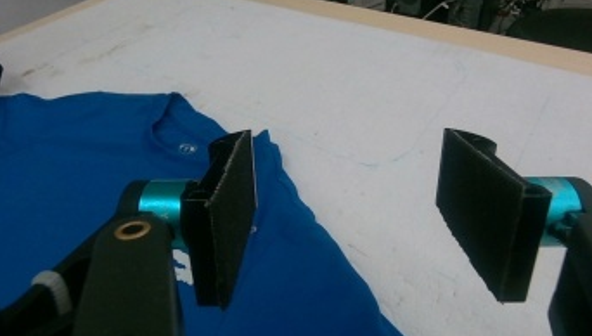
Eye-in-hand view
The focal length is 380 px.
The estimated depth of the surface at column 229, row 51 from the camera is 44.4 cm.
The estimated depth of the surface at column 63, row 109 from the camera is 39.0 cm.
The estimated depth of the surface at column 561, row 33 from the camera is 79.5 cm.
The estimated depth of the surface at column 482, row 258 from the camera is 8.7 cm.
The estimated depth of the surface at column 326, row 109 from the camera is 33.7 cm.
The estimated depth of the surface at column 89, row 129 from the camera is 35.9 cm.
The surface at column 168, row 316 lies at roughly 5.2 cm from the camera.
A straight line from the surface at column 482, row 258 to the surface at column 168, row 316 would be 7.0 cm long.
